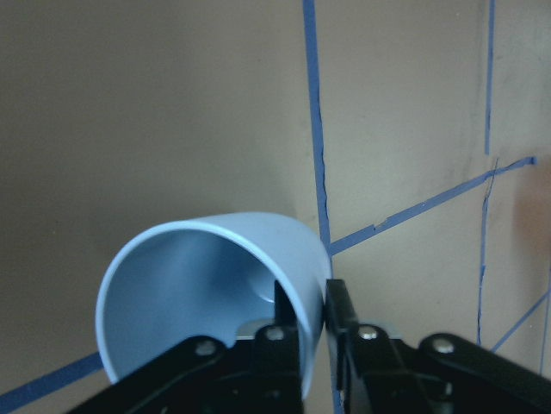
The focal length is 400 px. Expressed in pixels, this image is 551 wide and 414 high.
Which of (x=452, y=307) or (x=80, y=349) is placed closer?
(x=80, y=349)

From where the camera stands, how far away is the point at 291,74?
243mm

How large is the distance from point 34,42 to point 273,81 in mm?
120

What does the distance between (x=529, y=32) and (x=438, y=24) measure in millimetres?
185

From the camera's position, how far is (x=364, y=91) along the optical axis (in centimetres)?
28.6

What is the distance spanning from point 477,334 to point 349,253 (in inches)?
10.89

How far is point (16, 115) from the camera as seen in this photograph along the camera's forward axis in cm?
15.9

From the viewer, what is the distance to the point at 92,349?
0.633 feet

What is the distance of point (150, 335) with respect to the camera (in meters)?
0.170

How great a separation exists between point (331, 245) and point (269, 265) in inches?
6.33

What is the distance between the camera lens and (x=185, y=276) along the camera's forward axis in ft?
0.643

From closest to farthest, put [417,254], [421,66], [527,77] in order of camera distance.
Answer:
[421,66]
[417,254]
[527,77]

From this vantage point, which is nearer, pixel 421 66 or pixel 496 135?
pixel 421 66

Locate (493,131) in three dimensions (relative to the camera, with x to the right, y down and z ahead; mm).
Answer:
(222, -78, 424)

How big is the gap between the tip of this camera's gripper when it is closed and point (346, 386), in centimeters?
4.9

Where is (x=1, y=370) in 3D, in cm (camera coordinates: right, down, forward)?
(-11.9, 7.0, 17.0)

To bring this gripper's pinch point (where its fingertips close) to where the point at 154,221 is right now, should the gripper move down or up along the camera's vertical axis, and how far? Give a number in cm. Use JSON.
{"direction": "up", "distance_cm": 3.1}

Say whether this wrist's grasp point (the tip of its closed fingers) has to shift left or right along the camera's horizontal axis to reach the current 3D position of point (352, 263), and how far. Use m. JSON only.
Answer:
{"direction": "right", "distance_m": 0.042}

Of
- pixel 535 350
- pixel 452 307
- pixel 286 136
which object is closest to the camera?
pixel 286 136

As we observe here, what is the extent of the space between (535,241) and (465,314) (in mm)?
197

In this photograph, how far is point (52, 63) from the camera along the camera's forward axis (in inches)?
6.46

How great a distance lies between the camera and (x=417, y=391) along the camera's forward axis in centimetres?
8.2

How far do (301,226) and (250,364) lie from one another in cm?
13.0

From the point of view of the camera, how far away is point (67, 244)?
0.587 feet

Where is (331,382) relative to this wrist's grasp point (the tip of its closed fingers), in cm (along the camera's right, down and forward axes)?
(2.7, 9.9, 15.5)

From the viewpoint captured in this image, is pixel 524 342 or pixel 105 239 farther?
pixel 524 342

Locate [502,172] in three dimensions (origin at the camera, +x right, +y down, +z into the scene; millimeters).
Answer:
(248, -37, 454)
